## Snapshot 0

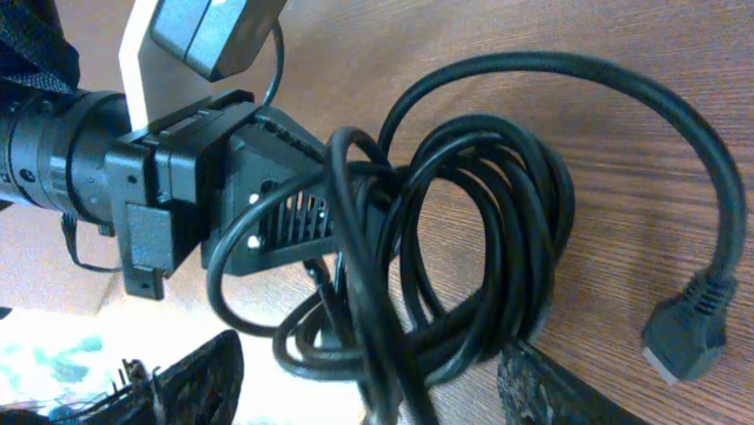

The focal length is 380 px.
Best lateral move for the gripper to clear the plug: left.
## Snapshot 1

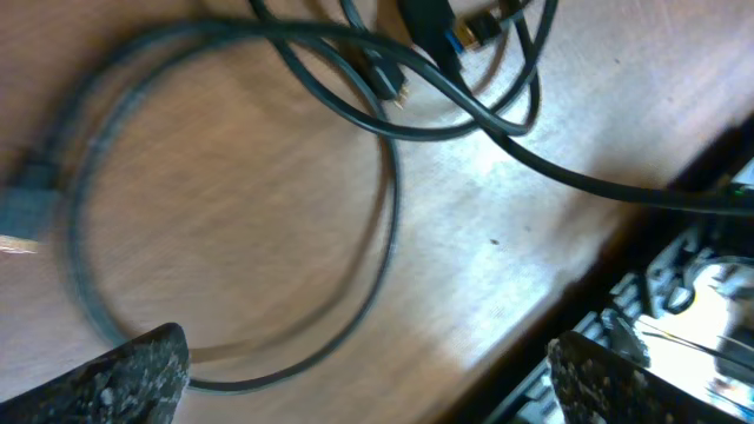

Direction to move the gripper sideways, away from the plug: right.
